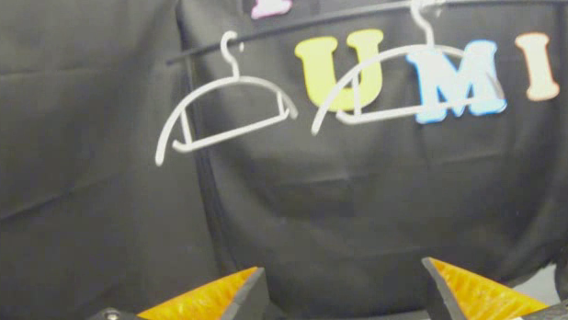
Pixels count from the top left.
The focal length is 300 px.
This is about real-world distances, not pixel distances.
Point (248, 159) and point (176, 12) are 0.86 m apart.
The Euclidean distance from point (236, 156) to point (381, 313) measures 1.14 m.
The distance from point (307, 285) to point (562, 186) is 1.32 m.
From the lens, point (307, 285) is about 1.29 m away.
